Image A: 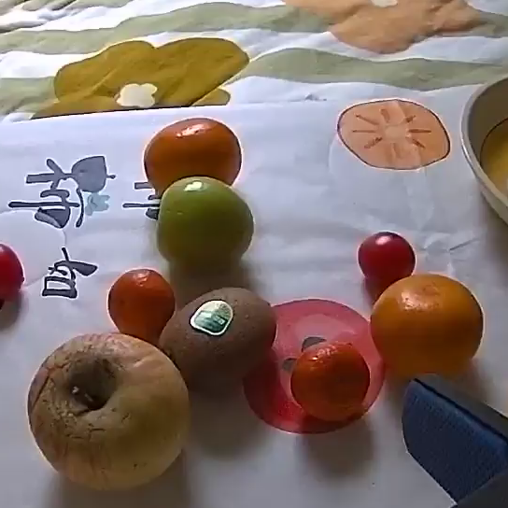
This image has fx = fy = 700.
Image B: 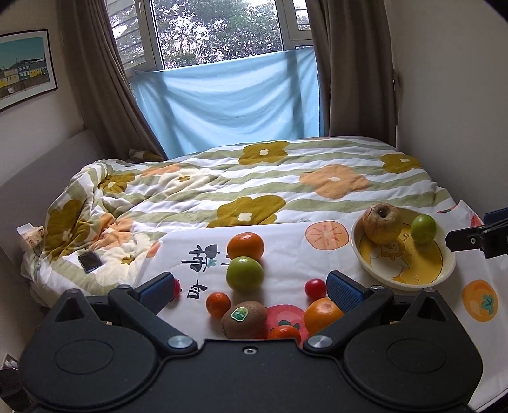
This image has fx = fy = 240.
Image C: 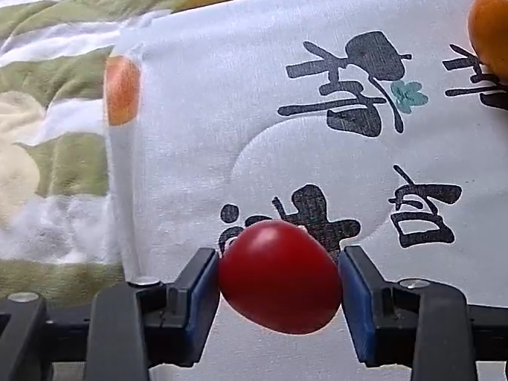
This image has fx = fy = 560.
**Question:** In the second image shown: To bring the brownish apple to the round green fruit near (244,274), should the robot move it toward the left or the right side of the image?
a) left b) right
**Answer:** a

